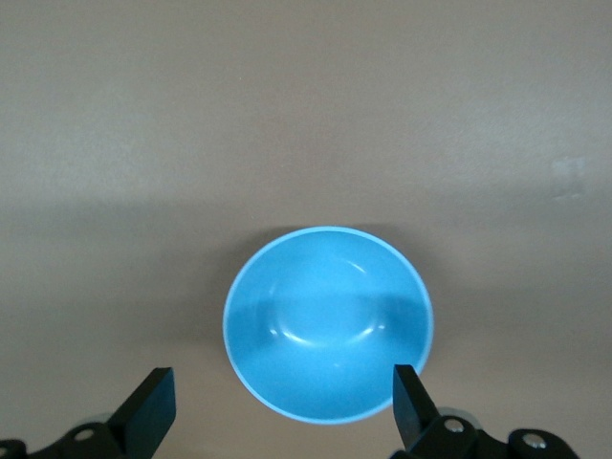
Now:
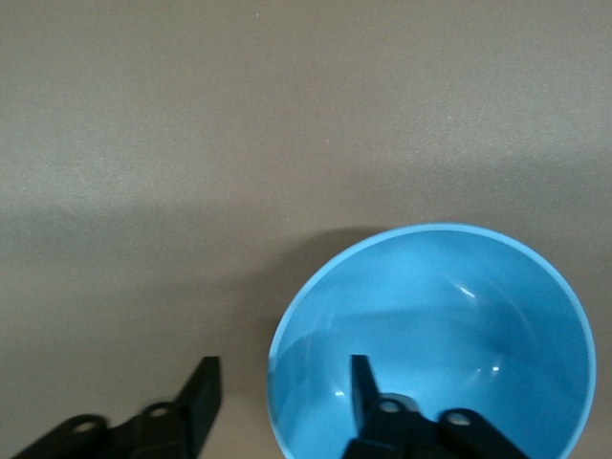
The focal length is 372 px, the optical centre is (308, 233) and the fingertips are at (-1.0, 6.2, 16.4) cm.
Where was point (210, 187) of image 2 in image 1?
[201, 191]
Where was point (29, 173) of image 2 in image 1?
[78, 173]
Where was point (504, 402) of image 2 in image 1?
[385, 347]
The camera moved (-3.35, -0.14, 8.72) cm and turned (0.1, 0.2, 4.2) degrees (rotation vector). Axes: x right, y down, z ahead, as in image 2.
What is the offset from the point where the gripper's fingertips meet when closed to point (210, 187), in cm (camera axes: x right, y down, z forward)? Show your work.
Same point in image 1: (201, 191)
Lens distortion: small, but the shift is too small to rely on once the turn is undone
Depth by eye ≈ 18.8 cm
Right of the camera = (x - centre x) * depth / focal length = (210 - 308) * 18.8 / 372 = -5.0 cm
Down from the camera = (y - centre y) * depth / focal length = (187 - 233) * 18.8 / 372 = -2.3 cm
Offset = (right, down, depth) - fingertips = (-5.0, -2.3, 18.8) - (-1.0, 6.2, 16.4) = (-4.0, -8.5, 2.4) cm
If I closed now, would that point be between the fingertips? no
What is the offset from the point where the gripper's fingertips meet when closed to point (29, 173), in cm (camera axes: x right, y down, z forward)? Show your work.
Same point in image 1: (78, 173)
Lens distortion: small
Without the rotation = (78, 173) rotated by (-0.1, -0.2, -4.2) degrees = (72, 191)
Disparity in x = 72 - 29 = 43 px
Pixels from centre = 72 - 308 = -236 px
Depth = (focal length * move right - pixels from centre * move ahead) / disparity = (372 * (-3.35) - (-236) * 8.72) / 43 = (-1246.2 - (-2057.92)) / 43 = 811.72 / 43 = 18.9 cm
Right of the camera ≈ -14.4 cm
Down from the camera ≈ -3.1 cm
Offset = (right, down, depth) - fingertips = (-14.4, -3.1, 18.9) - (-1.0, 6.2, 16.4) = (-13.4, -9.3, 2.5) cm
If I closed now, would that point be between the fingertips? no
